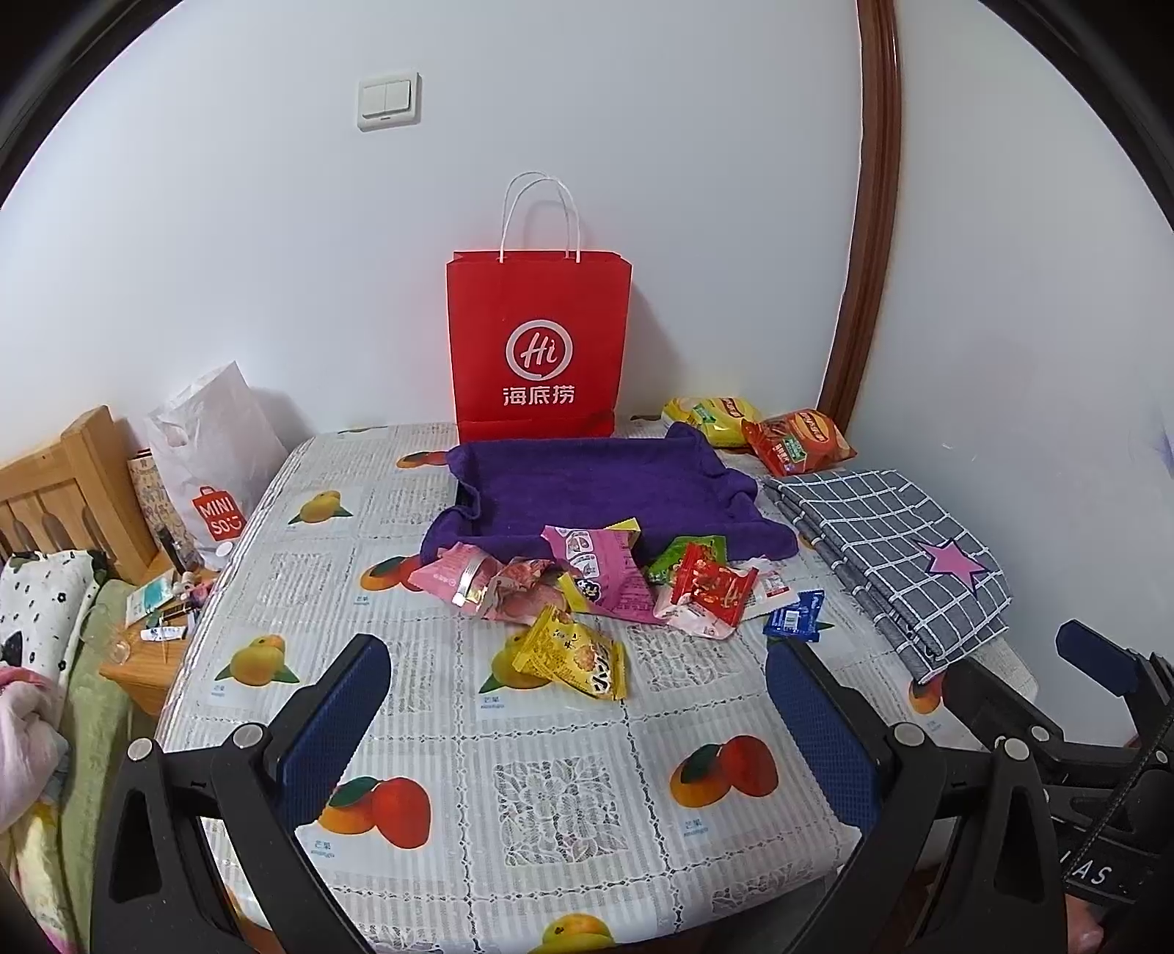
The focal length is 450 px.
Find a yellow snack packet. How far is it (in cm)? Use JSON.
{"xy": [564, 650], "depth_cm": 31.7}
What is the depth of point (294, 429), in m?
0.661
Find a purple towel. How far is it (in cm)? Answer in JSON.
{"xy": [670, 481], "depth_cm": 58.2}
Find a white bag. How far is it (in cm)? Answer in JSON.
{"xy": [218, 452], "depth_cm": 49.3}
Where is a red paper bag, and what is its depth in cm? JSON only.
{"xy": [536, 323], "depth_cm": 52.6}
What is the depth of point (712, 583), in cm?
37.3
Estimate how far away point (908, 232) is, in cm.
51.5
